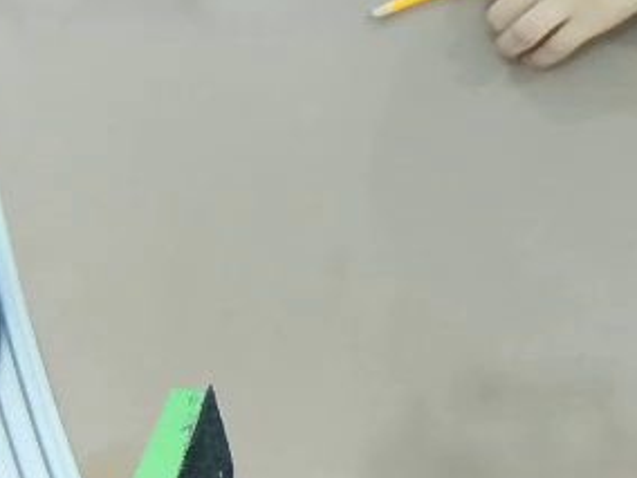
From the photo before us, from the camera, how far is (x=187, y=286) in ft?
1.689

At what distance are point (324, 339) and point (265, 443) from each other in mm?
71

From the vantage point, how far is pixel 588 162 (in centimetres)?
47.7

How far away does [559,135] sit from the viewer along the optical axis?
19.14 inches

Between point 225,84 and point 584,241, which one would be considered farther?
point 225,84

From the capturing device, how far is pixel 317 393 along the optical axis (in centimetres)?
47.8

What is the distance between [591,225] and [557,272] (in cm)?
3.6

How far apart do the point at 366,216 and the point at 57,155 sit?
0.758ft

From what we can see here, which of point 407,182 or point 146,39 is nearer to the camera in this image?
point 407,182

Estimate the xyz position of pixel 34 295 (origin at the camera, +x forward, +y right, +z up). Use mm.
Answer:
(539, -196, -40)

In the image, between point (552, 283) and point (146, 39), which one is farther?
point (146, 39)

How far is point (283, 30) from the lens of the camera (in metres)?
0.550

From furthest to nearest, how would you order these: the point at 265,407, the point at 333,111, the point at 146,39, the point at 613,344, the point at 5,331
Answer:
the point at 5,331 → the point at 146,39 → the point at 333,111 → the point at 265,407 → the point at 613,344

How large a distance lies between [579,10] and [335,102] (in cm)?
16.8

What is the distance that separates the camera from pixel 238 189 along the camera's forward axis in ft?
1.721

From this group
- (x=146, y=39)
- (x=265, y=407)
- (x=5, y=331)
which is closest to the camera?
(x=265, y=407)

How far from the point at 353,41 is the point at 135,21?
0.555ft

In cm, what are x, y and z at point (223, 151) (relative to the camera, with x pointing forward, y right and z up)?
(53.4, -6.4, 5.7)

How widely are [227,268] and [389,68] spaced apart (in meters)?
0.166

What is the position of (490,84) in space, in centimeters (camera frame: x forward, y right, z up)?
(50.6, 10.9, 9.9)

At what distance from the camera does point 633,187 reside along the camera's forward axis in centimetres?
46.7

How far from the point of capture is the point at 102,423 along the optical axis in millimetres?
503

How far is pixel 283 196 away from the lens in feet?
1.694
